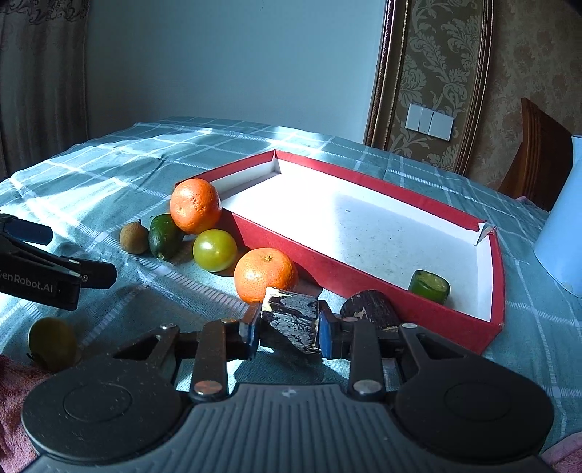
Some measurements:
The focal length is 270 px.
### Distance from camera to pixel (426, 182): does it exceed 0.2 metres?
Yes.

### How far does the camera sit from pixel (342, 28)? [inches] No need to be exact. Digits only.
27

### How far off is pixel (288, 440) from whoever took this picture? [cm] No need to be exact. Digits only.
4

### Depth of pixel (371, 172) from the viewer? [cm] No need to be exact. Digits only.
46

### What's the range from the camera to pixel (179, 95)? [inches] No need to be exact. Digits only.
34

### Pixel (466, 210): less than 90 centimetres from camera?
Yes.

